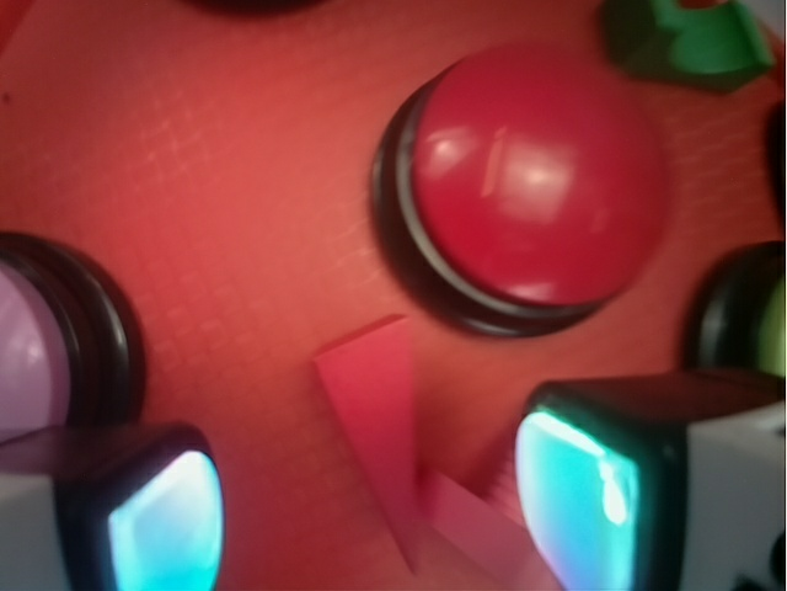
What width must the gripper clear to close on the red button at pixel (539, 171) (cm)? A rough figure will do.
~7 cm

